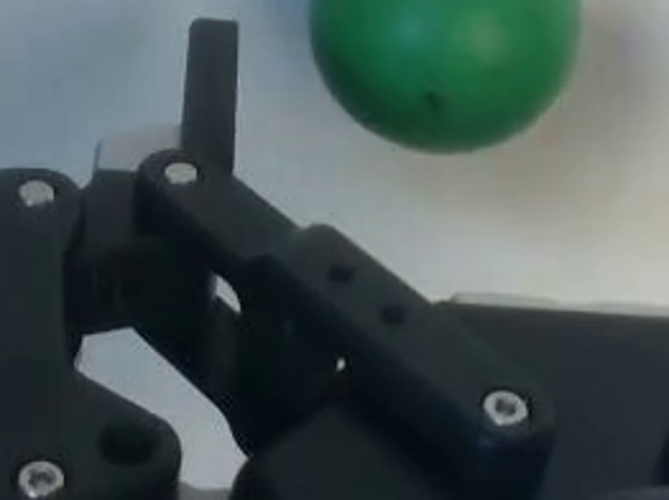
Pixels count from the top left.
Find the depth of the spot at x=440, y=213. About 30.6 centimetres.
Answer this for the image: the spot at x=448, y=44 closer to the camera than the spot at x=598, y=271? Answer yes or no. Yes.
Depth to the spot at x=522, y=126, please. About 25.2 centimetres.
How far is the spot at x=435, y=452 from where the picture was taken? About 13.8 centimetres.
